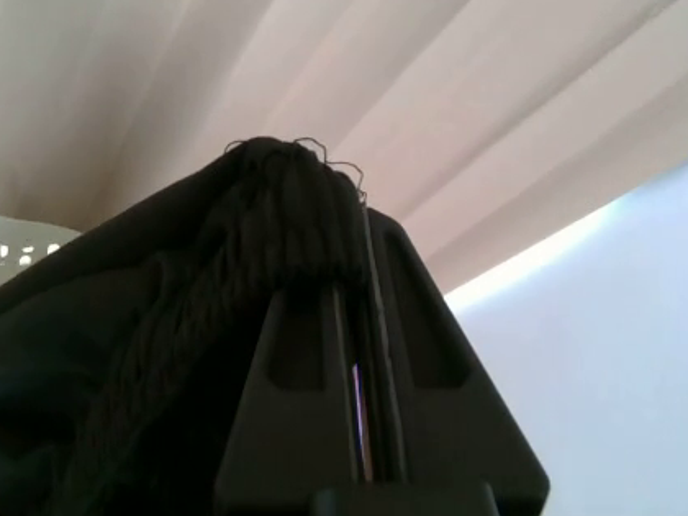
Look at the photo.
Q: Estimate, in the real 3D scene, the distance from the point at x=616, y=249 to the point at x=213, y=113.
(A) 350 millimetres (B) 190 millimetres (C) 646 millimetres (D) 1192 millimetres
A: C
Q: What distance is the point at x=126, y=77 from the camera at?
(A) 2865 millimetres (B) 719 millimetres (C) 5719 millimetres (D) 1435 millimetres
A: B
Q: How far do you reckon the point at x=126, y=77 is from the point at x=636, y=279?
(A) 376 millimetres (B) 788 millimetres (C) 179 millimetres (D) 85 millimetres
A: B
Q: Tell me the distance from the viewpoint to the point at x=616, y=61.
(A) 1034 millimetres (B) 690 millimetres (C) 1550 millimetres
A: B
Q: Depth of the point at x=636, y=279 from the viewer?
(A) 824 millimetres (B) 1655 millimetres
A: A
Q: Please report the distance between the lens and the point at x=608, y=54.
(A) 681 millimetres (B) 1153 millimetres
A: A
